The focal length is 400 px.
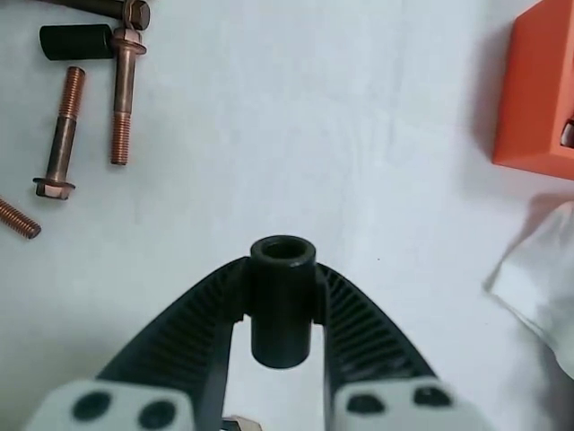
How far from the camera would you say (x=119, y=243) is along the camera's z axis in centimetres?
23.7

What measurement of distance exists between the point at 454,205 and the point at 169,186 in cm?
18.2

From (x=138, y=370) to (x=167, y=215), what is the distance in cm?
16.6

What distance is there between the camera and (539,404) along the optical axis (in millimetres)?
275

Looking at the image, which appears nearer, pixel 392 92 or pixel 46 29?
pixel 46 29

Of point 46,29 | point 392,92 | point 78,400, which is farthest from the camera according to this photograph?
point 392,92

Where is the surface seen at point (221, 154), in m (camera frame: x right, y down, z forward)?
(-0.045, -0.037, 0.245)

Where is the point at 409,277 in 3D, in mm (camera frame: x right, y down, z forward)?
(74, 40, 262)

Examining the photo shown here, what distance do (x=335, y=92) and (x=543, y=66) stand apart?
0.402ft

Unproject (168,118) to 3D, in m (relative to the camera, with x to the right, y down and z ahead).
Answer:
(-0.076, -0.058, 0.241)

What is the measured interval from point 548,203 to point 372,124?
13.4 centimetres

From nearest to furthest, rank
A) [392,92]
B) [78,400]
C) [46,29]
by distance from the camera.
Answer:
[78,400] → [46,29] → [392,92]

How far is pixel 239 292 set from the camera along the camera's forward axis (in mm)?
120

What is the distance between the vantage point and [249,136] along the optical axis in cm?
24.7

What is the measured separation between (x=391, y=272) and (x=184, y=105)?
16.5cm

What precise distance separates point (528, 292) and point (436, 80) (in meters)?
0.153

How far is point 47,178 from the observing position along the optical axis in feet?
0.724

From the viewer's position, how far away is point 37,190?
21.8cm

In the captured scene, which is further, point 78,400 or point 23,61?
point 23,61

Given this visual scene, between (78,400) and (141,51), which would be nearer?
(78,400)

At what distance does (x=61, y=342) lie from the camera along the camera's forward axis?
23.1 centimetres

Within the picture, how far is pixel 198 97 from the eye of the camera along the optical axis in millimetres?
243

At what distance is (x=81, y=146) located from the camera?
234 mm
